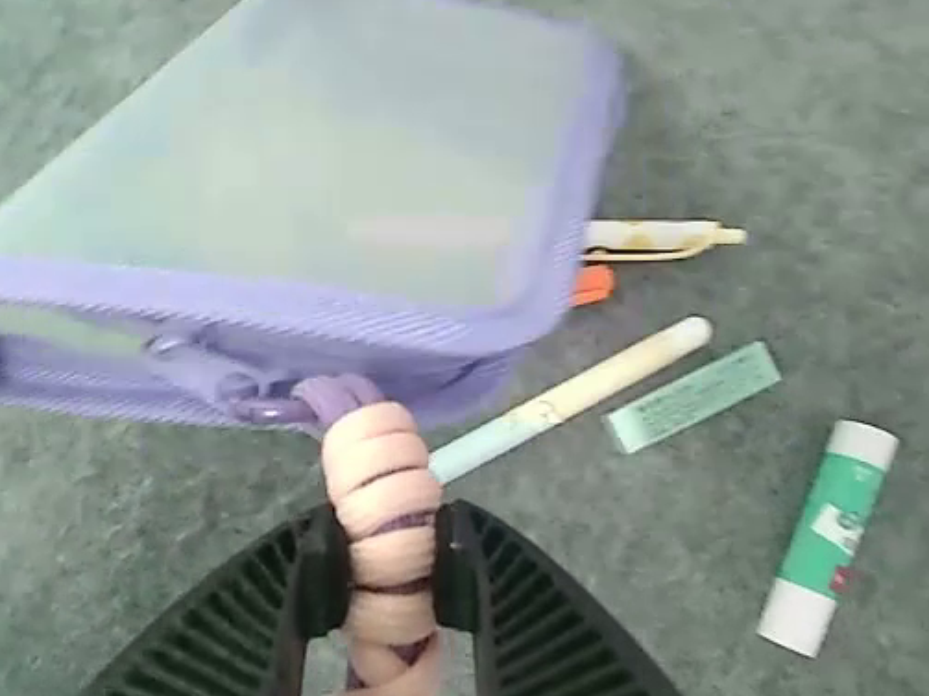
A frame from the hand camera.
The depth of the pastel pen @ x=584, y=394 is 30.7 centimeters.
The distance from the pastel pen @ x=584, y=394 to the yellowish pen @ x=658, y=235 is 6.4 centimeters.
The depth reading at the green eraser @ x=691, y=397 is 30.6 centimeters.
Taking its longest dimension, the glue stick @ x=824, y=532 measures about 8.3 centimeters.
